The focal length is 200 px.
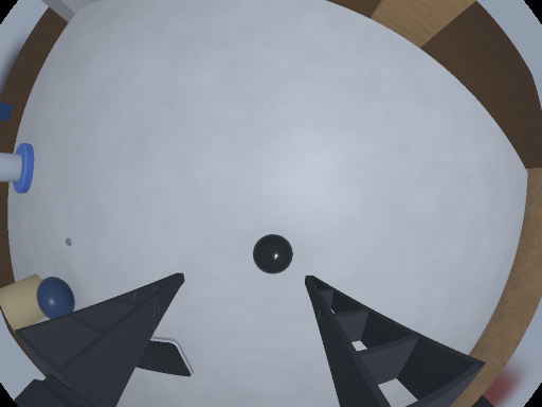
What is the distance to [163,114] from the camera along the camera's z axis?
0.170 metres

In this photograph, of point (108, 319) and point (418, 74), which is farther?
point (418, 74)

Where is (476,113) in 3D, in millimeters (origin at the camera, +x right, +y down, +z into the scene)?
(335, -146, 181)

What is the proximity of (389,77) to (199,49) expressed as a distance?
21.7cm

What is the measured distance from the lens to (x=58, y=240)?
0.567 ft

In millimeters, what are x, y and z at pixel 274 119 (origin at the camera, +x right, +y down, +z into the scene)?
(3, -77, 174)

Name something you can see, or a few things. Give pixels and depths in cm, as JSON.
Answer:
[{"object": "ball", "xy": [272, 253], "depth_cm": 14.9}, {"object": "phone", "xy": [165, 357], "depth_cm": 17.9}]

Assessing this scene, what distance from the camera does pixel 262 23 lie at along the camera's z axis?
0.545ft

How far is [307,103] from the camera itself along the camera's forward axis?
17.4cm

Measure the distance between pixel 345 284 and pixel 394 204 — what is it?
98 mm

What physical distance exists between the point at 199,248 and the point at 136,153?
0.390 feet

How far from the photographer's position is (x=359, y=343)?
19.4cm

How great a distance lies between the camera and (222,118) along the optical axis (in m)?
0.173

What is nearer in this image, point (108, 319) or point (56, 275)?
point (108, 319)

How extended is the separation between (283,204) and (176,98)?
15.1 centimetres

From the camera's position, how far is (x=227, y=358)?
0.621ft

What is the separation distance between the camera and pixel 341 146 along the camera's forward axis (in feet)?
0.584
